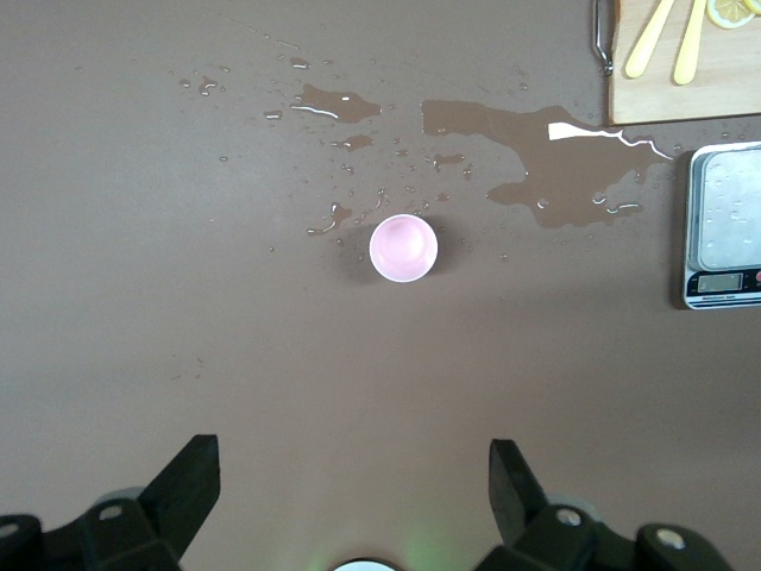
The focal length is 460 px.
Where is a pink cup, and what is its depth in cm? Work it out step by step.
Pixel: (402, 243)
Edges: (373, 263), (434, 233)
Size in pixels = sqrt((434 - 373)^2 + (263 - 233)^2) = 68 px
True size ≈ 7.8 cm
Distance from the camera = focal length * true size / size in pixels = 460 * 7.8 / 68 = 52.8 cm
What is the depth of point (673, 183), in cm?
58.0
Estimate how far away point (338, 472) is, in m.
0.674
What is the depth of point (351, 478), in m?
0.676
